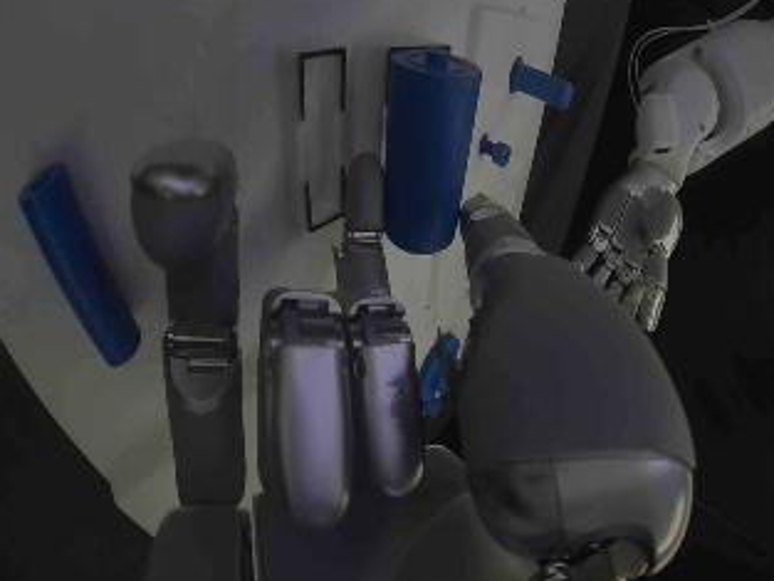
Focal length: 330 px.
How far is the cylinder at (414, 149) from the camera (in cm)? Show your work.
Physical size ≈ 3.2 cm
Endpoints: (383, 148), (469, 152)
Size in pixels = sqrt((469 - 383)^2 + (152 - 148)^2) = 86 px
Distance from the camera = focal length * physical size / size in pixels = 330 * 3.2 / 86 = 12.3 cm
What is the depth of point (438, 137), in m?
0.11
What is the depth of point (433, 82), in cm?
10.3
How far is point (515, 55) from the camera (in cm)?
21.2
